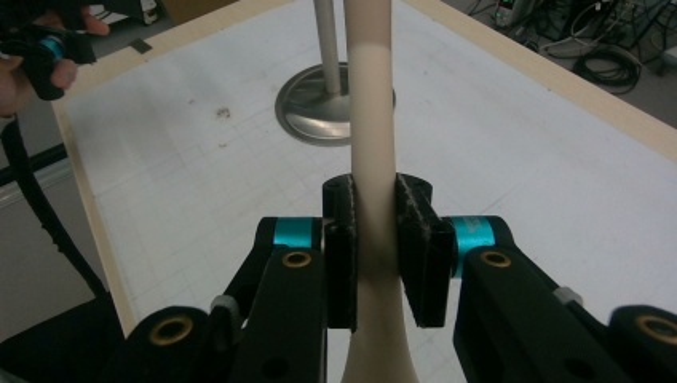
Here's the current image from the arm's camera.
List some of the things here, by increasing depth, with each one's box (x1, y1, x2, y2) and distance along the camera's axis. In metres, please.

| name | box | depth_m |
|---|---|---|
| metal stand | [276, 0, 350, 145] | 0.421 |
| black cable | [629, 13, 642, 59] | 1.361 |
| black cable | [572, 48, 642, 94] | 1.371 |

